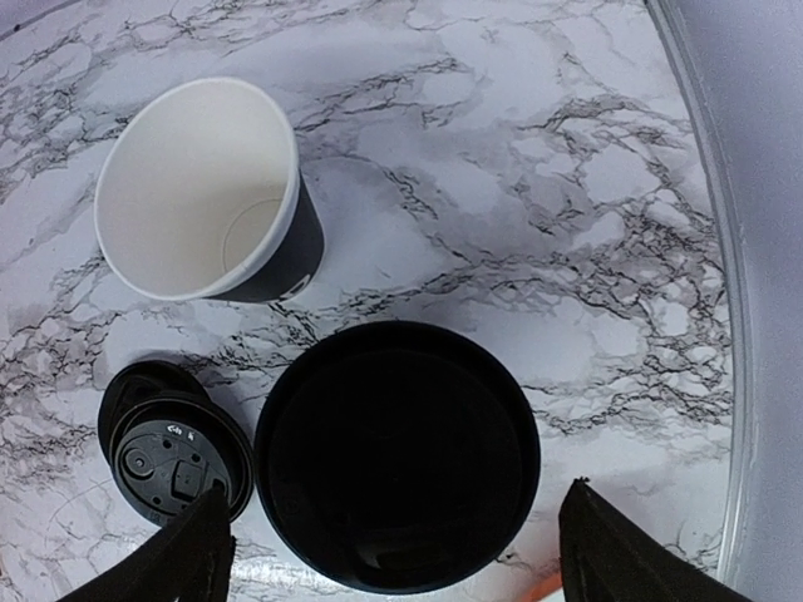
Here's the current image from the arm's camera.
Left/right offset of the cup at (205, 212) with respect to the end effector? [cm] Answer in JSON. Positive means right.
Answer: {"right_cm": -10.0}
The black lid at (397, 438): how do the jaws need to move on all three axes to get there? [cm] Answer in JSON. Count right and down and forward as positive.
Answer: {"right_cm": 0.1, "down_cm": -0.4, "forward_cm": 2.4}
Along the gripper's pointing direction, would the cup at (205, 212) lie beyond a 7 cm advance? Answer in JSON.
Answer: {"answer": true}
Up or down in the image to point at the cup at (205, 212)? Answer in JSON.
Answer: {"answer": "up"}
